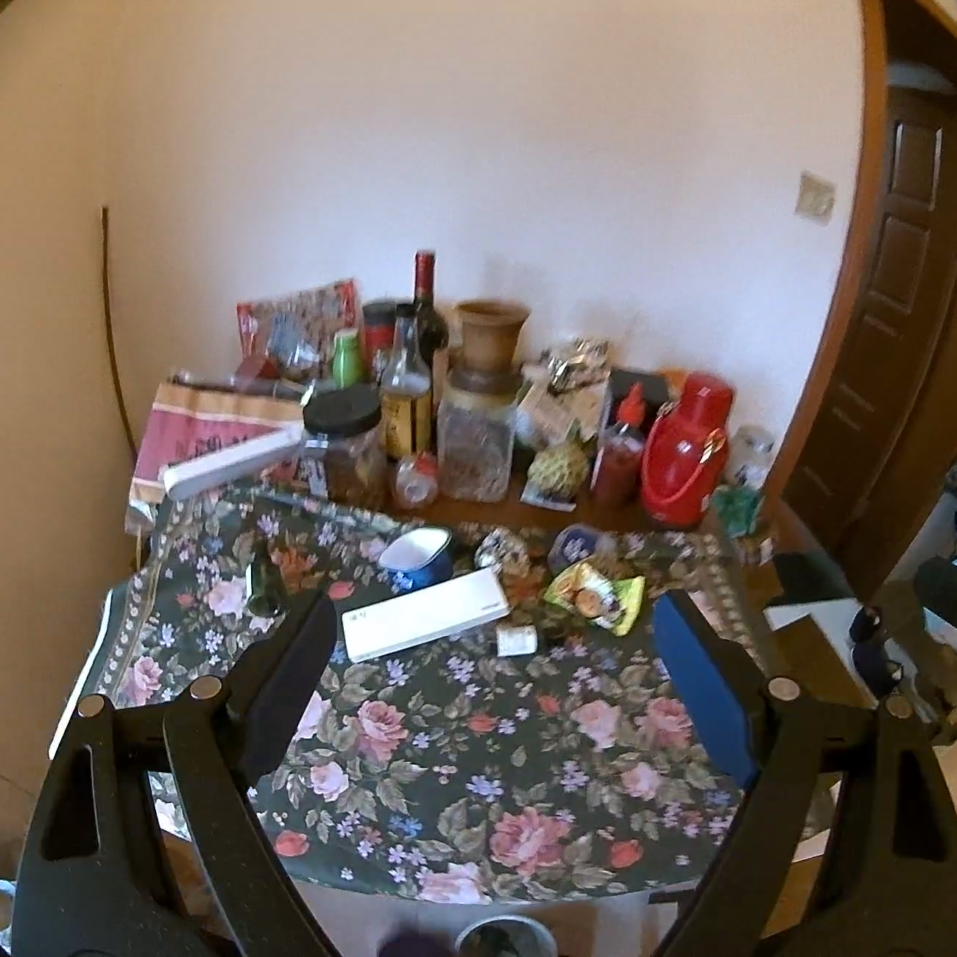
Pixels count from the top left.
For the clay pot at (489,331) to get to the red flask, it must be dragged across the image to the right.
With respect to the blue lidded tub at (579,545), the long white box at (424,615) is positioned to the left in the frame.
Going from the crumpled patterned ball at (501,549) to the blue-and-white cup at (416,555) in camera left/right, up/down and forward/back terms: 9 cm to the left, 0 cm down and 2 cm back.
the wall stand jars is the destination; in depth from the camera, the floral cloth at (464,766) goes farther
